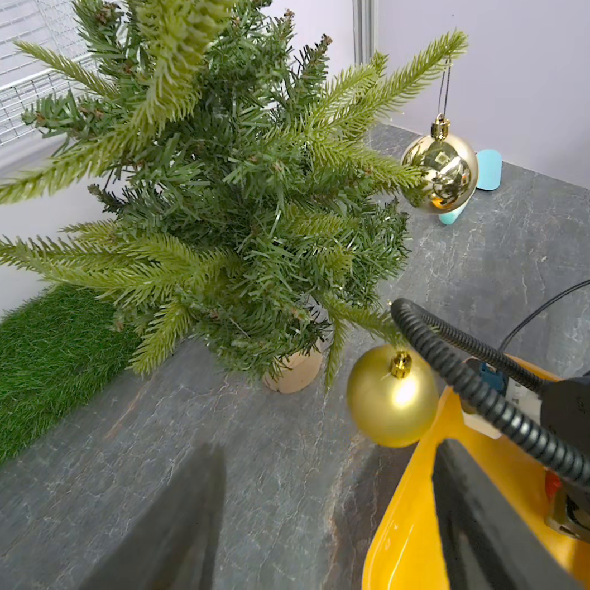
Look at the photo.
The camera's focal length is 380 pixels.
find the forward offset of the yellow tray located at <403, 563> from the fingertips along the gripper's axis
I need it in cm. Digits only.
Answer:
10.7
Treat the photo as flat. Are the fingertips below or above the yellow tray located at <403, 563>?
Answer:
above
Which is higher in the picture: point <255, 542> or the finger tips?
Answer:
the finger tips
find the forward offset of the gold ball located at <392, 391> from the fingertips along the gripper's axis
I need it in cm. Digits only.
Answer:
10.4
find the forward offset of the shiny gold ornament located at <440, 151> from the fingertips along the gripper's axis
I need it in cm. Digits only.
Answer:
20.9
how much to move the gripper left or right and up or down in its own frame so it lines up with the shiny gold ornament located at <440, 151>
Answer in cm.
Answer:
right by 8.6 and up by 2.5
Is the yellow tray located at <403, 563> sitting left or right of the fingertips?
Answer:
right
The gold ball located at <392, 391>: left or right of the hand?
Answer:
right
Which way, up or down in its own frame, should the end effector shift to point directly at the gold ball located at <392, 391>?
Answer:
down
